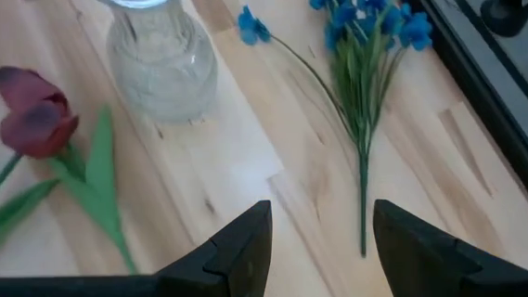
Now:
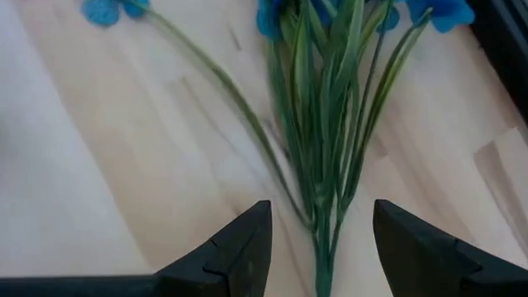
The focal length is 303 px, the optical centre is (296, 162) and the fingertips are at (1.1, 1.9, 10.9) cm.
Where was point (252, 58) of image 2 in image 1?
[321, 61]
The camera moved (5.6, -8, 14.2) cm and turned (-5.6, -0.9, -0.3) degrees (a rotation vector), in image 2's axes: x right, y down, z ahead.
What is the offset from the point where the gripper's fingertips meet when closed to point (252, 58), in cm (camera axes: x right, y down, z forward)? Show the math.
Same point in image 1: (321, 61)
Lens distortion: small
Without the rotation = (321, 61) rotated by (5.6, 0.9, 0.3) degrees = (327, 27)
Shift in x = 327 - 252 = 75 px
Pixels from centre = 327 - 296 = 31 px
Depth = (focal length * move right - pixels from centre * move ahead) / shift = (303 * 5.6 - 31 * 14.2) / 75 = (1696.8 - 440.2) / 75 = 1256.6 / 75 = 16.8 cm
Right of the camera = (x - centre x) * depth / focal length = (252 - 296) * 16.8 / 303 = -2.4 cm
Down from the camera = (y - centre y) * depth / focal length = (58 - 162) * 16.8 / 303 = -5.8 cm
Offset = (right, down, depth) - fingertips = (-2.4, -5.8, 16.8) - (1.1, 1.9, 10.9) = (-3.5, -7.7, 5.9) cm
Between the fingers? no
